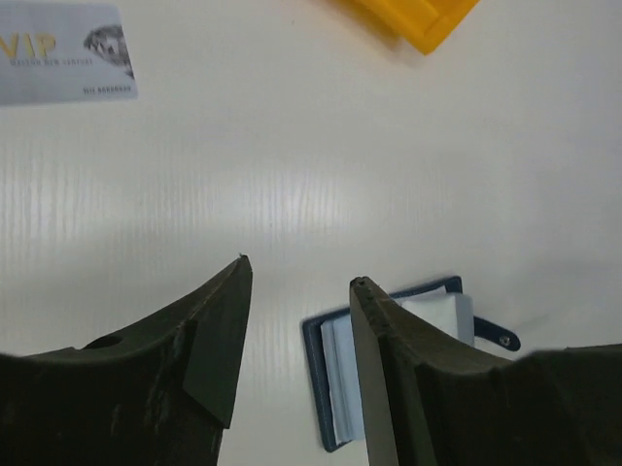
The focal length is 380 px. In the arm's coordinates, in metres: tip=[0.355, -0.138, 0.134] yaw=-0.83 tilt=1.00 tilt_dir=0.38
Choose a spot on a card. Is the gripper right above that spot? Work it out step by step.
Card: at (63, 50)
Where the gripper would land: (220, 272)
Gap right in the image ≈ -0.090 m
Gap up in the image ≈ 0.126 m
Image right, in the arm's axes = (cos(yaw), sin(yaw)) = (cos(-0.83), sin(-0.83)) = (0.675, -0.738)
Image up, in the arm's axes = (-sin(yaw), cos(yaw)) = (0.738, 0.675)
Move = gap right · image right + gap up · image up = -0.090 · (0.675, -0.738) + 0.126 · (0.738, 0.675) = (0.032, 0.151) m
Target = tip + move = (0.355, -0.138) + (0.032, 0.151) = (0.387, 0.013) m
Length of the move = √(0.032² + 0.151²) = 0.154 m
Lined up (within 0.02 m)? 0.154 ≥ 0.02, so no
